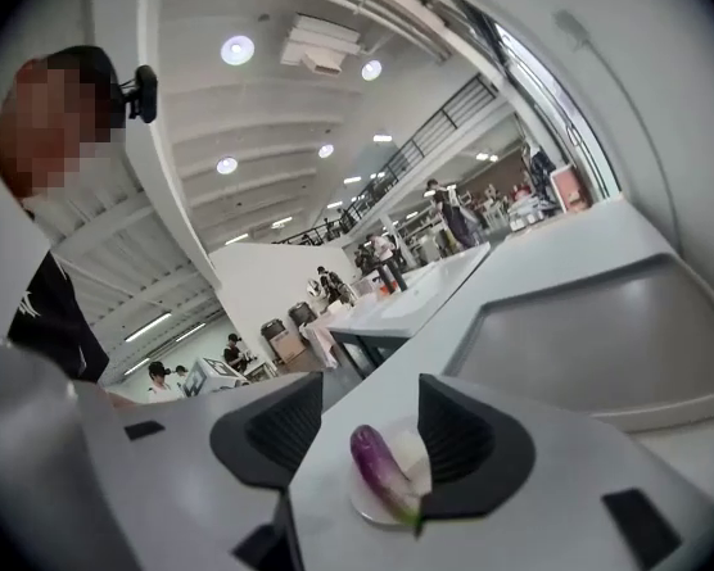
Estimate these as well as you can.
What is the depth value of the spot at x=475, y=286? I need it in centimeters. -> 56.8 centimeters.
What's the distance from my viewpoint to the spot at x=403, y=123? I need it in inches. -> 174.4 inches.
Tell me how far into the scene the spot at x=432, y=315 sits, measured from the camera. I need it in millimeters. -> 570 millimeters.
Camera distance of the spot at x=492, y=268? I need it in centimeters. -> 60.8 centimeters.
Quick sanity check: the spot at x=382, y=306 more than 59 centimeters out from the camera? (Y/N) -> Y.
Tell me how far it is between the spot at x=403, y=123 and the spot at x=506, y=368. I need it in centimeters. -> 640.2 centimeters.
